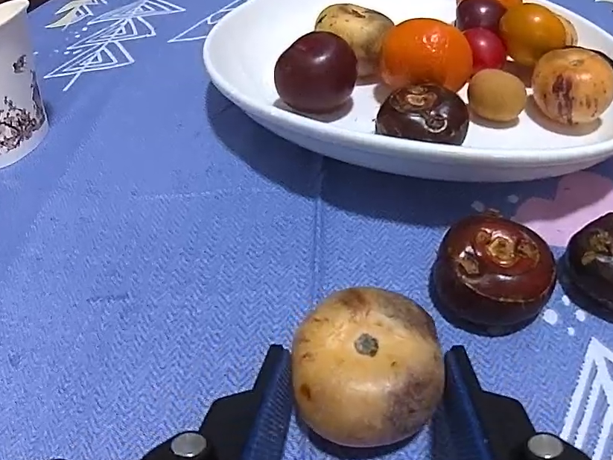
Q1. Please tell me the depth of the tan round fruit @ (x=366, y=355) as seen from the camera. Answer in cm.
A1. about 11.0 cm

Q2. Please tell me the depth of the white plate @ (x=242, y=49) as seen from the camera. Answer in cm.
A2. about 24.3 cm

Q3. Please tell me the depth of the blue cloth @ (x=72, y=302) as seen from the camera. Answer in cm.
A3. about 14.7 cm

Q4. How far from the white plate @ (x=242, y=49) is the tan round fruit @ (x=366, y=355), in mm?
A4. about 207 mm

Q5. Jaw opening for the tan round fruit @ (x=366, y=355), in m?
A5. about 0.039 m

